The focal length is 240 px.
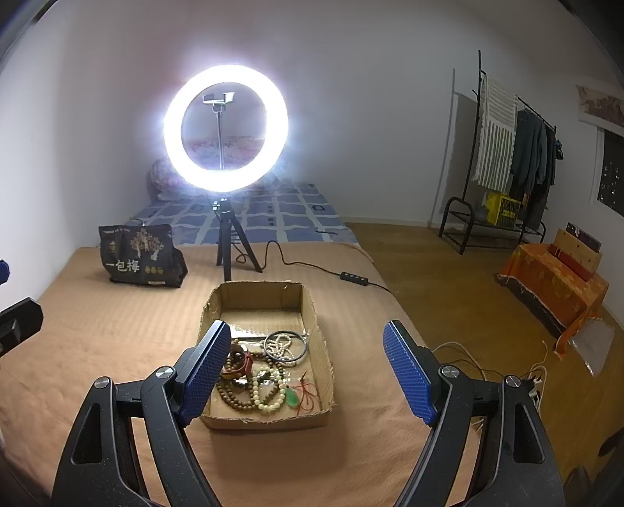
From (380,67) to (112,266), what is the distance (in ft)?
6.441

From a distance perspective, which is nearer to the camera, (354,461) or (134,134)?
(354,461)

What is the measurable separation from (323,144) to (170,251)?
1422 mm

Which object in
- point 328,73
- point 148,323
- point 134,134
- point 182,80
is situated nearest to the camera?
point 148,323

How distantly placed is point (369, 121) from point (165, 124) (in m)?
1.551

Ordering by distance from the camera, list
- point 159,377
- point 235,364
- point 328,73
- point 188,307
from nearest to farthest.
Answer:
point 159,377, point 235,364, point 188,307, point 328,73

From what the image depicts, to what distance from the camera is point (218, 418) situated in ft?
0.672

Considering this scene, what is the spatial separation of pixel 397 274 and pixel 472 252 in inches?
36.17

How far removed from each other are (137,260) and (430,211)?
7.182ft

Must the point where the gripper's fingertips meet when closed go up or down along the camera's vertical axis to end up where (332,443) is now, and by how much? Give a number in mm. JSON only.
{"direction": "down", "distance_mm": 199}

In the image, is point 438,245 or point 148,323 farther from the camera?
point 438,245

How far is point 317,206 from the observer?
46.16 inches

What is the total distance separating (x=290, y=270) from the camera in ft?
1.973

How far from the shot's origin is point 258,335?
392 mm

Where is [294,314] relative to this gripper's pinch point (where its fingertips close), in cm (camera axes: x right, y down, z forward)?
(-2.6, 6.9, 31.8)

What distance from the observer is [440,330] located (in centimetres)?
89.0

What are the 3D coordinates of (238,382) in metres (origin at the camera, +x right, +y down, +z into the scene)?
(-0.098, 0.175, 0.302)

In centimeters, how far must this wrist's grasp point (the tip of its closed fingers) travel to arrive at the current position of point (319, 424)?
21.6

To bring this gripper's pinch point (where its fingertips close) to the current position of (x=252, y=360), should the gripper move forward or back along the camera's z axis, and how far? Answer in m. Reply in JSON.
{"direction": "forward", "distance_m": 0.188}

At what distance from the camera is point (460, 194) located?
1919mm

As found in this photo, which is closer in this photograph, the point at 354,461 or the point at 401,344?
the point at 401,344

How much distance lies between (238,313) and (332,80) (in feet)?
5.407

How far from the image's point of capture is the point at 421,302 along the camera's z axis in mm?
1071

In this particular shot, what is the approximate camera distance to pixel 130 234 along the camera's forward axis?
0.441 m

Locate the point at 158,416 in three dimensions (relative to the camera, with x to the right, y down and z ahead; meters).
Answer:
(-0.045, 0.048, 0.051)

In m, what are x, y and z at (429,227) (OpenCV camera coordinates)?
(1.142, -0.296, 2.017)

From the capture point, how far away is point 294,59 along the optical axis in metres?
1.216
